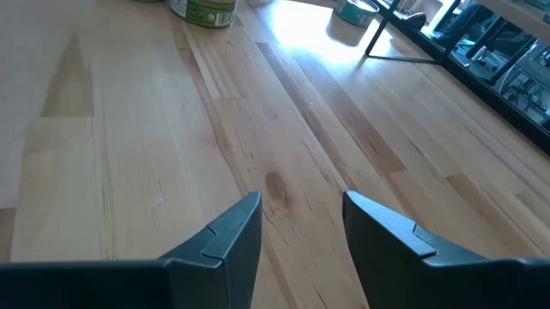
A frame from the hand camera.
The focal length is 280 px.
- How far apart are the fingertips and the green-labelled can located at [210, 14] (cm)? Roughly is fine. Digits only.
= 31
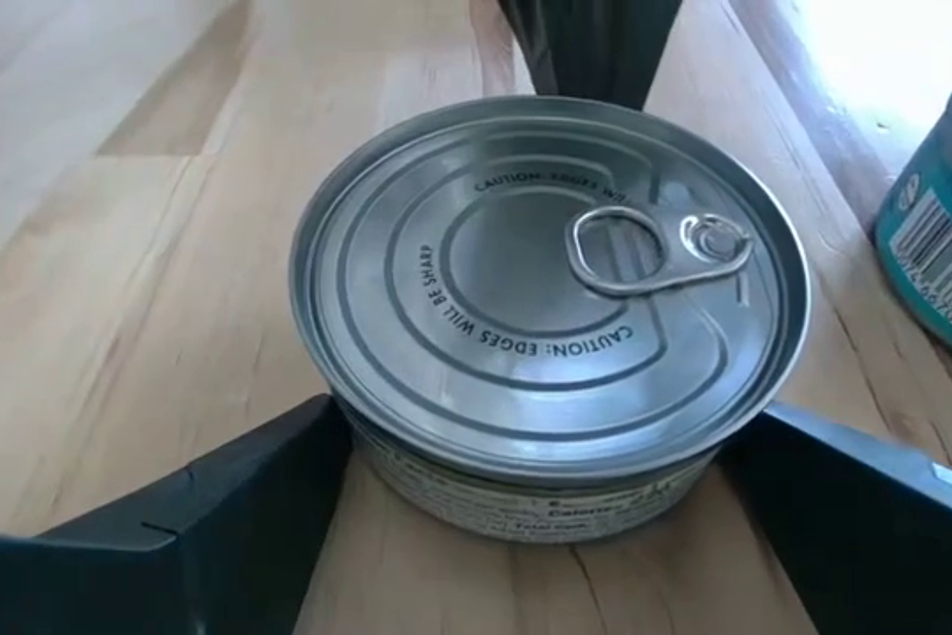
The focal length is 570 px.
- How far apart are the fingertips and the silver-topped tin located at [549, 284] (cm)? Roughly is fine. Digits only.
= 3
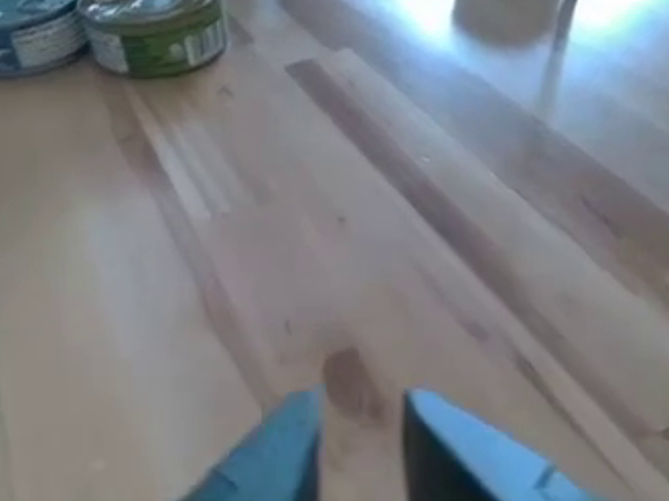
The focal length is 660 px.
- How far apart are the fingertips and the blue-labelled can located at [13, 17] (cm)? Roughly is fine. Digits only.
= 37
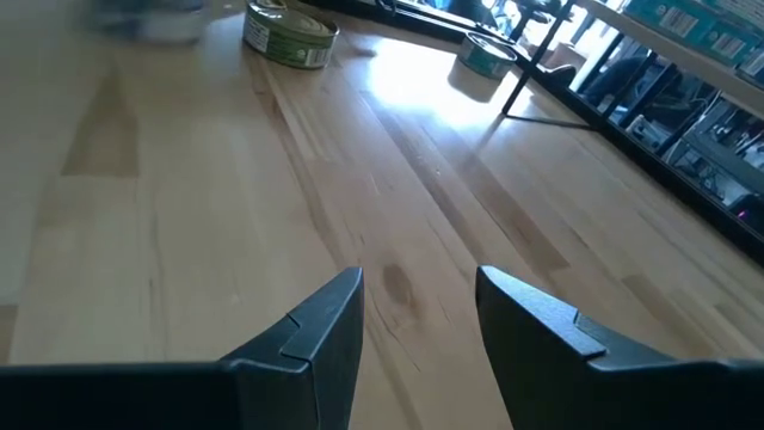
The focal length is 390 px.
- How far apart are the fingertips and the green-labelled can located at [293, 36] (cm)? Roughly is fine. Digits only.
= 30
